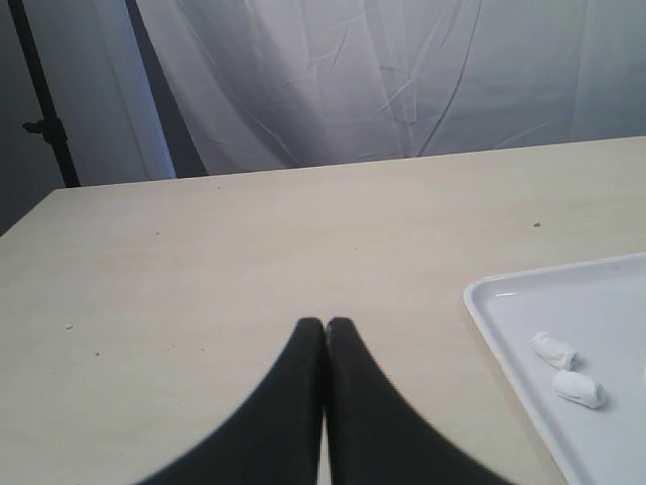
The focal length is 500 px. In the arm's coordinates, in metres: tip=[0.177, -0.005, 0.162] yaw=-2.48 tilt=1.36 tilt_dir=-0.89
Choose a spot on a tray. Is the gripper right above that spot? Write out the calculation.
Tray: at (588, 303)
Going straight down, the gripper lands: below the image
Offset right in the image ≈ 0.188 m
Offset up in the image ≈ 0.209 m
Image right, in the arm's axes = (cos(yaw), sin(yaw)) = (cos(-2.48), sin(-2.48)) = (-0.789, -0.614)
Image up, in the arm's axes = (-sin(yaw), cos(yaw)) = (0.614, -0.789)
Move = offset right × image right + offset up × image up = 0.188 × (-0.789, -0.614) + 0.209 × (0.614, -0.789) = (-0.020, -0.280) m
New position = tip + move = (0.177, -0.005) + (-0.020, -0.280) = (0.157, -0.285) m
Length of the move = √((-0.020)² + (-0.280)²) = 0.281 m
Lined up (within 0.02 m)? 0.281 ≥ 0.02, so no
